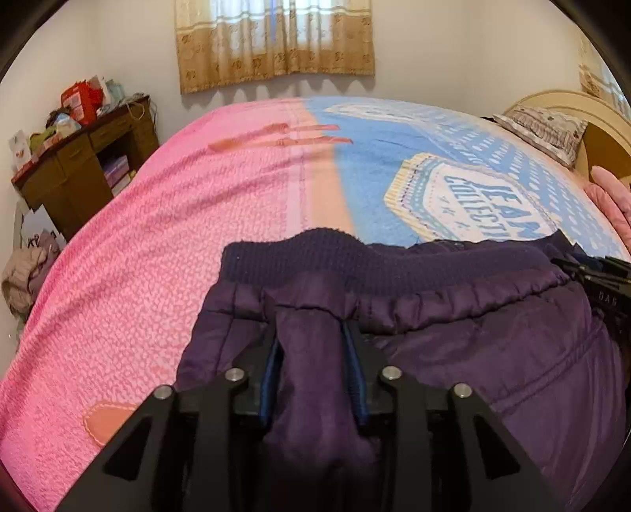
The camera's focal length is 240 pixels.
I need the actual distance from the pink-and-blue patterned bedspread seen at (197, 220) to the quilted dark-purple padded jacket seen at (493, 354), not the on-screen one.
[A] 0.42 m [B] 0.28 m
B
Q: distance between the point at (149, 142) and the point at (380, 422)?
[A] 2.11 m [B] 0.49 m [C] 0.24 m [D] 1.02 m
A
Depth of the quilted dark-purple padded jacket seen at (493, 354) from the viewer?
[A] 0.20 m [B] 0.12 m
B
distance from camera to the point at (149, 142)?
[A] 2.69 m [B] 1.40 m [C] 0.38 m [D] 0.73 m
B
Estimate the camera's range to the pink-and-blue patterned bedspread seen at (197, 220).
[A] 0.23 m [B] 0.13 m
A
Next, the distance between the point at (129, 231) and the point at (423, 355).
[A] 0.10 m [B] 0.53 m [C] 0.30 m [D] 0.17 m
C
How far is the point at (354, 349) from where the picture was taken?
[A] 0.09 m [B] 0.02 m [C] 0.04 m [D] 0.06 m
A
